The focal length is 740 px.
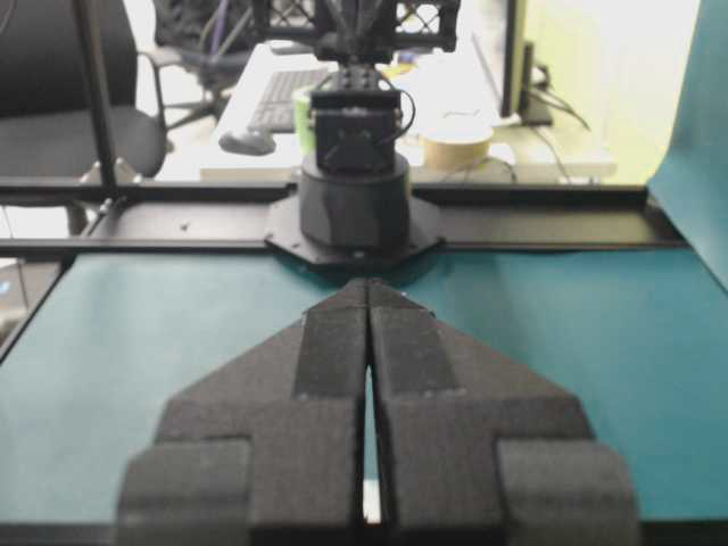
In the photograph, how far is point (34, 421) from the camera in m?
0.407

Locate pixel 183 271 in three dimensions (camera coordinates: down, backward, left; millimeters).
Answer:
(-10, -557, 132)

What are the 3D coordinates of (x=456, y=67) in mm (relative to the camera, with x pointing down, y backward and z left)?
(-365, -1247, -164)

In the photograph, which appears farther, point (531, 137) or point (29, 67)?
point (29, 67)

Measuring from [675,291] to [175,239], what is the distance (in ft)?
1.244

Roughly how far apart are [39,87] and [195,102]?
3.998ft

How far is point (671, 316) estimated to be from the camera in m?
0.495

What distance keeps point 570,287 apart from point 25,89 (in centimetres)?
143.5

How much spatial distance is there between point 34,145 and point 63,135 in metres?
0.069

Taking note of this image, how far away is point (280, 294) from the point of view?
528 millimetres

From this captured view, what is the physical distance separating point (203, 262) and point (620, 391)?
0.317 meters

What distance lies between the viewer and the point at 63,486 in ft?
1.197

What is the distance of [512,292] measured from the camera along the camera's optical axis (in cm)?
52.1

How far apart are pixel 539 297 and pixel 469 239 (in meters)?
0.101

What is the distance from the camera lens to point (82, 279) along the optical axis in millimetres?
546

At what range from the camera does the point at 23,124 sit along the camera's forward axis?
159.6 cm

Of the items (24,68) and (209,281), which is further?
(24,68)

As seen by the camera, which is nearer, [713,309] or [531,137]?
[713,309]

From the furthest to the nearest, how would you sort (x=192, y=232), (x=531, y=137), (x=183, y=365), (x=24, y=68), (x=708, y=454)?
(x=24, y=68) → (x=531, y=137) → (x=192, y=232) → (x=183, y=365) → (x=708, y=454)

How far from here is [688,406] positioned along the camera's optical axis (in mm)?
412

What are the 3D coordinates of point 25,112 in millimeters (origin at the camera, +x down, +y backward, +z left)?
(-375, -1611, 729)

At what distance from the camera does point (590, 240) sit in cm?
59.7

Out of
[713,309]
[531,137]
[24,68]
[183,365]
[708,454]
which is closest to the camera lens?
[708,454]
